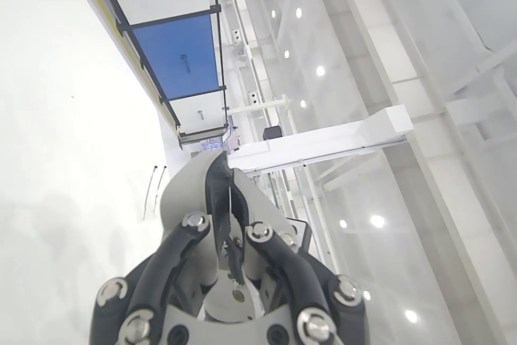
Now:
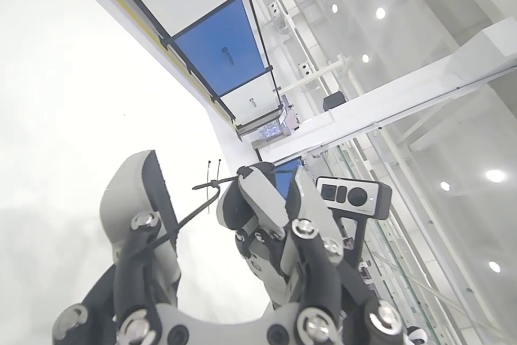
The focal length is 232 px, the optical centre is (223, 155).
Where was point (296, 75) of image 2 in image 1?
[245, 101]
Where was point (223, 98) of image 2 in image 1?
[171, 102]
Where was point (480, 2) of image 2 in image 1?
[386, 86]
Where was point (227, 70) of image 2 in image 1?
[182, 77]
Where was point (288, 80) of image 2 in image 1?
[237, 103]
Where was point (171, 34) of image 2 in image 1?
[131, 22]
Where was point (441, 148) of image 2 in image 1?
[344, 191]
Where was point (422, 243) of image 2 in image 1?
hidden
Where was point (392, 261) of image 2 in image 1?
hidden
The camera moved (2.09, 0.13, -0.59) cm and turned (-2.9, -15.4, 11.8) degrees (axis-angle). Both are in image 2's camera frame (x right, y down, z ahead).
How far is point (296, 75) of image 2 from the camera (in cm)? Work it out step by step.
In image 1: (245, 101)
Lens distortion: small
Without the rotation = (245, 101) rotated by (2.9, 15.4, -11.8) degrees = (297, 75)
Disparity in x = 297 - 296 = 1 px, too small to triangulate
Depth by eye ≈ 423.0 cm
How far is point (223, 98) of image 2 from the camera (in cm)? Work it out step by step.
In image 1: (171, 102)
Lens distortion: small
Without the rotation = (171, 102) rotated by (2.9, 15.4, -11.8) degrees = (223, 97)
Disparity in y = 97 - 98 = -1 px, too small to triangulate
Depth by eye ≈ 276.3 cm
